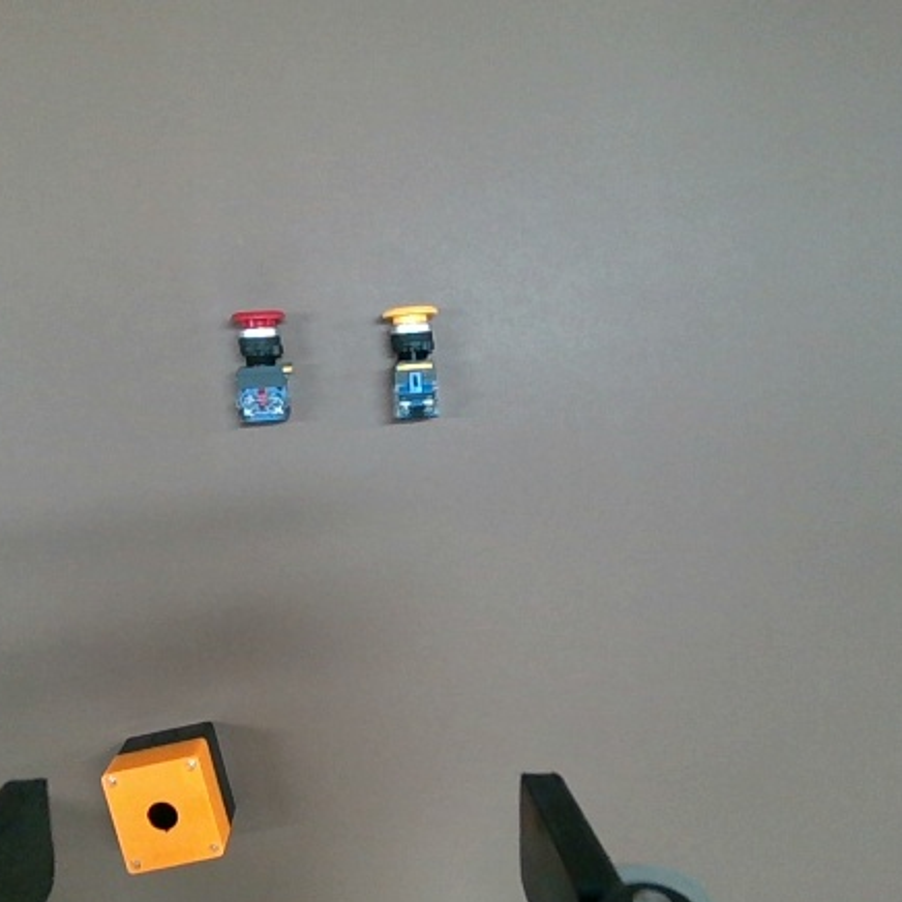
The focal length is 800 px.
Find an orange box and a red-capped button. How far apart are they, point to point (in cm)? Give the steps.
Orange box: at (164, 785), depth ≈ 56.9 cm
Red-capped button: at (253, 319), depth ≈ 55.1 cm
Offset across the image ≈ 33.4 cm
Depth offset = 56.9 − 55.1 = 1.8 cm
Distance = √(offset across the image² + depth offset²) = √(33.4² + 1.8²) = 33.4 cm
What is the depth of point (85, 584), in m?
0.608
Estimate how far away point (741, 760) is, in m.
0.615
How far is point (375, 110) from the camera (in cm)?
55.5
